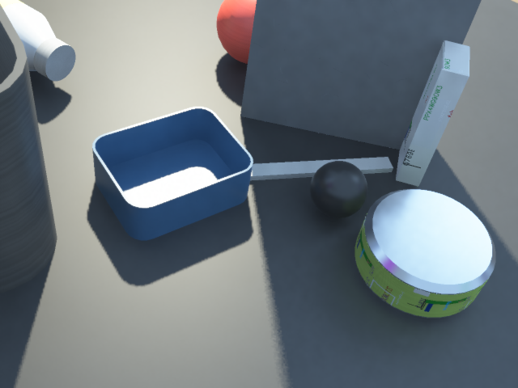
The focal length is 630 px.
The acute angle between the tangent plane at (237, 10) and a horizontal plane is 48°.
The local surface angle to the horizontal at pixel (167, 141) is 90°.
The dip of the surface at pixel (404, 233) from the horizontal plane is 0°.
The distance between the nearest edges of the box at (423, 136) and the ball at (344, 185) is 0.04 m.
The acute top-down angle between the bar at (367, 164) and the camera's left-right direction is 12°.
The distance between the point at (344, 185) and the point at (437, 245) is 0.07 m.
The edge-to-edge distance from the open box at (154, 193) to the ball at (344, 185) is 0.04 m.
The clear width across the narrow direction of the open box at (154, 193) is 0.07 m.
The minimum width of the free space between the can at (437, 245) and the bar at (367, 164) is 0.05 m.
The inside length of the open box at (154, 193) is 0.09 m.
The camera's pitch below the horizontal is 47°.
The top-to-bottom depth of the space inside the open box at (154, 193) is 0.03 m.
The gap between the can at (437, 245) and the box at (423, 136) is 0.03 m.
